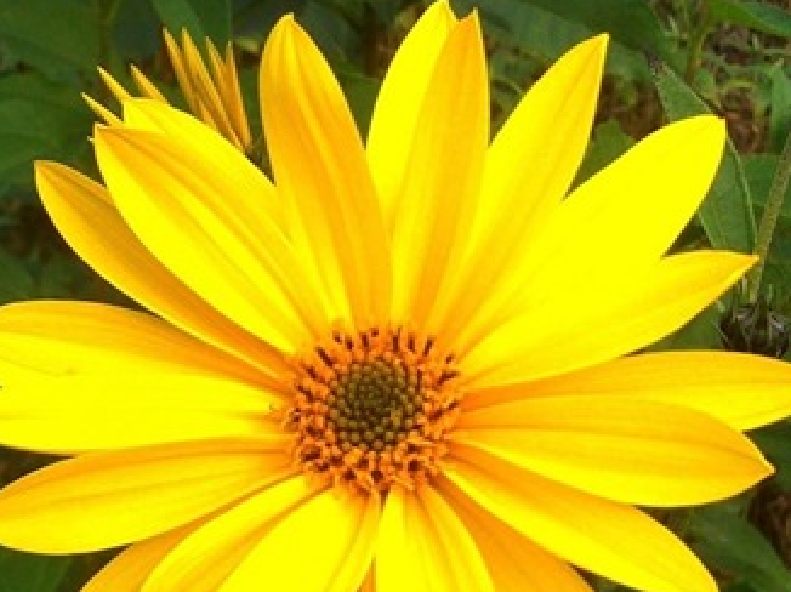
(1) To grasp the flower center disc at (372, 408), what opening width is needed? Report lengths in millimetres. Tell me briefly.
Solution: About 18 mm, judging by the image.
(2) What's the depth to the large yellow flower at (377, 408)? Report lengths in millimetres. Tell me briefly.
Solution: It's roughly 253 mm from the lens.
